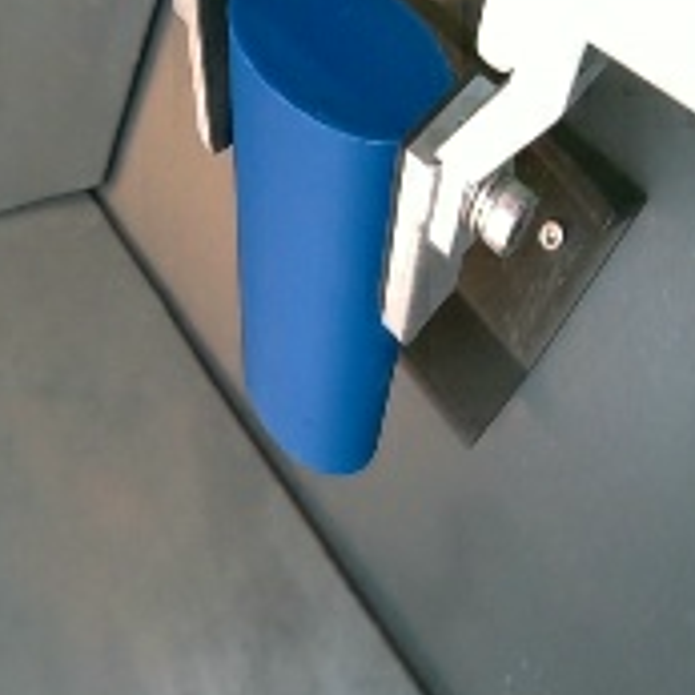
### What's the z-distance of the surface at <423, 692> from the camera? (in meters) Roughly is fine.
0.37 meters.

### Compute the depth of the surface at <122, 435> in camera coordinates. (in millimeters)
405 millimeters.

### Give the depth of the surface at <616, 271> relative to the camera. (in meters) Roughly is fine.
0.29 meters.

